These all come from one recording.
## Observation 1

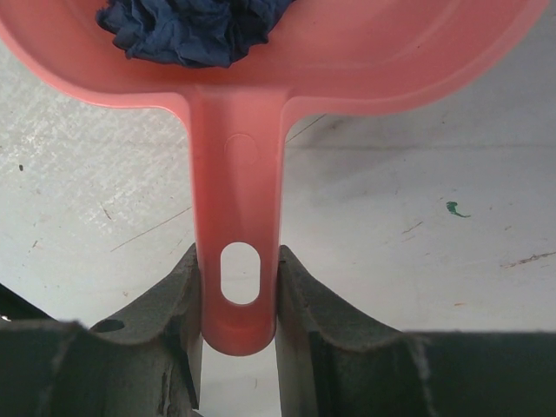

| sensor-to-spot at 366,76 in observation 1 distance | 11.6 cm. |
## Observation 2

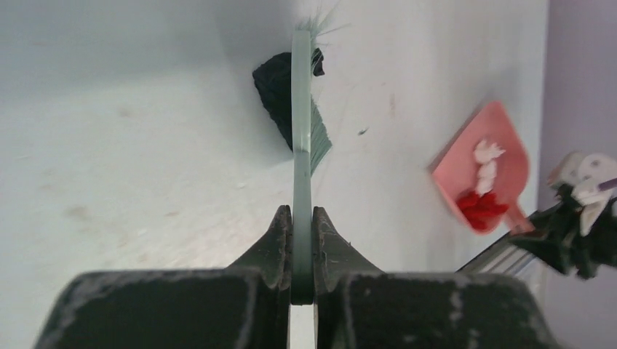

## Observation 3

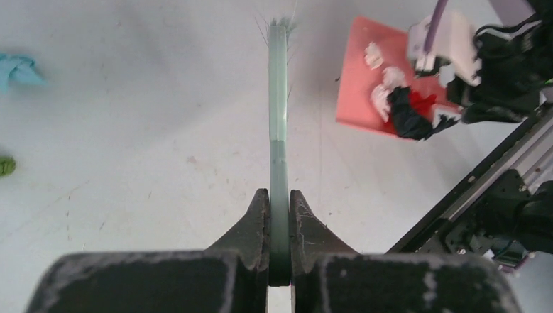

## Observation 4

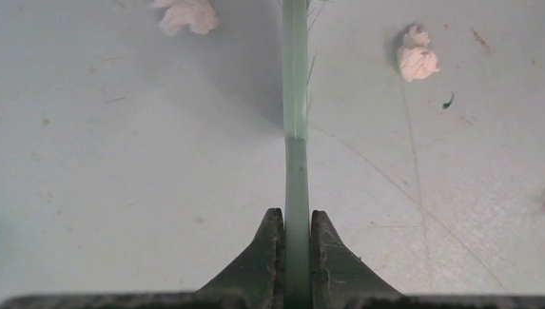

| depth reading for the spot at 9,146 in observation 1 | 16.1 cm. |
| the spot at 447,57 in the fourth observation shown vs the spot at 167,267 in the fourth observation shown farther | The spot at 167,267 in the fourth observation shown. |
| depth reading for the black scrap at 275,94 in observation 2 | 24.2 cm. |
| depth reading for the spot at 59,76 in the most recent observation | 31.1 cm. |
